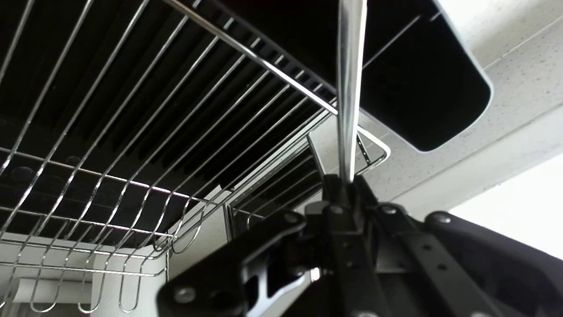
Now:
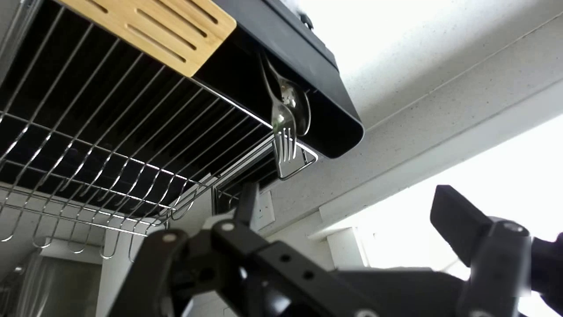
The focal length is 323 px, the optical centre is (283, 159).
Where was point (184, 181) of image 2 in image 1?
[185, 200]
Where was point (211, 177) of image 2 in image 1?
[222, 191]
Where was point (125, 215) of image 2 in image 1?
[111, 250]
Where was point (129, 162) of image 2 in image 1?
[104, 180]
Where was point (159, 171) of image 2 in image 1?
[149, 190]
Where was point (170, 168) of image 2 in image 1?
[164, 184]
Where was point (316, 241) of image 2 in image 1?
hidden
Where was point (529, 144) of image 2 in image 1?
out of view
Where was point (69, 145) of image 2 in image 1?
[7, 161]
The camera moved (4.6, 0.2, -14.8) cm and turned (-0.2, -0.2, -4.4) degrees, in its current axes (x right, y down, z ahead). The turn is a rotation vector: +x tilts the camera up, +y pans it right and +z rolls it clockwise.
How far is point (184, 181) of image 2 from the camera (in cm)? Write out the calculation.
Same point in image 1: (185, 200)
Lens distortion: small
Without the rotation = (185, 200) rotated by (0.2, 0.2, 4.4) degrees = (183, 191)
Disparity in y = 191 - 181 = 10 px
Pixels from centre = 191 - 159 = 32 px
Depth = (focal length × move down - pixels from centre × move ahead) / disparity = (323 × 0.2 - 32 × (-14.8)) / 10 = (64.6 - (-473.6)) / 10 = 538.2 / 10 = 53.8 cm
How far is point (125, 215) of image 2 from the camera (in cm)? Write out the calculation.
Same point in image 1: (111, 250)
Lens distortion: small
Without the rotation = (111, 250) rotated by (0.2, 0.2, 4.4) degrees = (106, 235)
Disparity in y = 235 - 215 = 20 px
Pixels from centre = 235 - 159 = 76 px
Depth = (focal length × move down - pixels from centre × move ahead) / disparity = (323 × 0.2 - 76 × (-14.8)) / 20 = (64.6 - (-1124.8)) / 20 = 1189.4 / 20 = 59.5 cm
